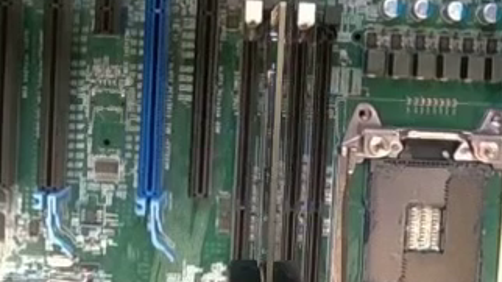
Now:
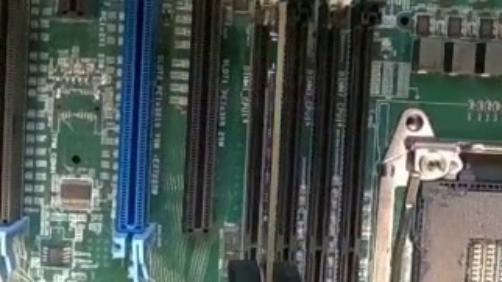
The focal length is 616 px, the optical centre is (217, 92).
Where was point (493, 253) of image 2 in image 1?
[426, 214]
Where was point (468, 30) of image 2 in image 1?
[406, 43]
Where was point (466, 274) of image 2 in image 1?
[405, 231]
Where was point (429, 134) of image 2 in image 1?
[376, 123]
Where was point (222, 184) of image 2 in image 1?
[218, 161]
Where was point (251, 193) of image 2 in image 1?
[240, 168]
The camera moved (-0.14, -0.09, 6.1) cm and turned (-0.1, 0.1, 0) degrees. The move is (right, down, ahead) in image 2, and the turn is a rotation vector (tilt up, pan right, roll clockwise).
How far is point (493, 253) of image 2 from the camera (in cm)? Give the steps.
Same point in image 1: (426, 214)
Lens distortion: small
Corrected for the turn = (426, 214) rotated by (0.1, -0.1, 0) degrees = (425, 213)
Disparity in x = 425 - 493 = -68 px
Pixels from centre = 425 - 217 = 208 px
Depth = (focal length * move right - pixels from centre * move ahead) / disparity = (616 * (-0.14) - 208 * 6.1) / (-68) = (-86.24 - 1268.8) / (-68) = -1355.04 / (-68) = 19.9 cm
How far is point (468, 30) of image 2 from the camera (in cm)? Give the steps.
Same point in image 1: (406, 43)
Lens distortion: small
Corrected for the turn = (406, 43) rotated by (0.1, -0.1, 0) degrees = (405, 42)
Disparity in x = 405 - 468 = -63 px
Pixels from centre = 405 - 217 = 188 px
Depth = (focal length * move right - pixels from centre * move ahead) / disparity = (616 * (-0.14) - 188 * 6.1) / (-63) = (-86.24 - 1146.8) / (-63) = -1233.04 / (-63) = 19.6 cm
